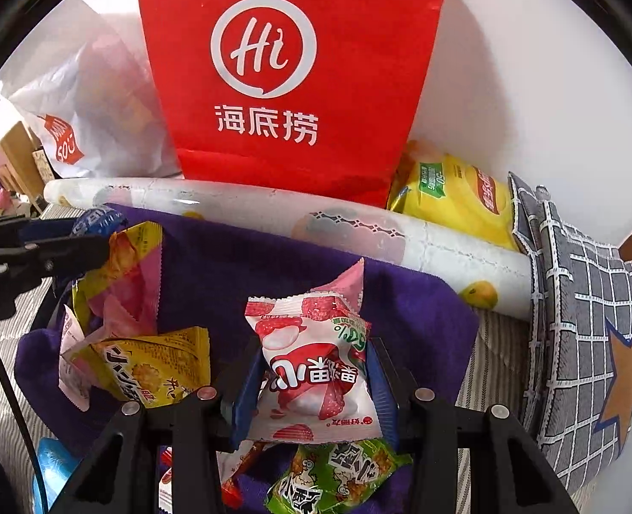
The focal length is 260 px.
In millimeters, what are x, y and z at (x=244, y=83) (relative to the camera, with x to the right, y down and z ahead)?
(-53, -132, 162)

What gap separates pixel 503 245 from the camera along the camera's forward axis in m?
0.213

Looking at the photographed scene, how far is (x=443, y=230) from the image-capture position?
194 mm

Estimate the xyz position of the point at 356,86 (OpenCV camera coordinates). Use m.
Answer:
(0.026, -0.111, 0.144)

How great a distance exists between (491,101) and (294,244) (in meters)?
0.255

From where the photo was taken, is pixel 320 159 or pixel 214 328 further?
pixel 320 159

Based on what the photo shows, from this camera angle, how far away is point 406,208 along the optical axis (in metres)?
0.217

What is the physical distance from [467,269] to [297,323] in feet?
0.480

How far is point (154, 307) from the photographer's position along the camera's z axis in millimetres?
168

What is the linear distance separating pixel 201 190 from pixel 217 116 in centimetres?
6.7

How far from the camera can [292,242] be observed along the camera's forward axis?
18.8cm

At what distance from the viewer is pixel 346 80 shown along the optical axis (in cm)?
14.2

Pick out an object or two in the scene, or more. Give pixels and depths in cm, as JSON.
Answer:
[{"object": "green packet", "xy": [332, 482], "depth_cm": 8.4}, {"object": "red paper bag", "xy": [293, 94], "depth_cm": 16.1}, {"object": "white-and-red lychee packet", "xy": [311, 371], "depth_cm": 9.3}, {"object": "yellow packet", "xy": [148, 367], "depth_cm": 11.3}]

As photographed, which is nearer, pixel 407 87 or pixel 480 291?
pixel 407 87

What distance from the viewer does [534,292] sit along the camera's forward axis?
170mm

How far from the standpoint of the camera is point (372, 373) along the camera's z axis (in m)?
0.097

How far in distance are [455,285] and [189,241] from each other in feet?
0.711

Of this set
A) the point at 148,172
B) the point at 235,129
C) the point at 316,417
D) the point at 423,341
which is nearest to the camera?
the point at 316,417
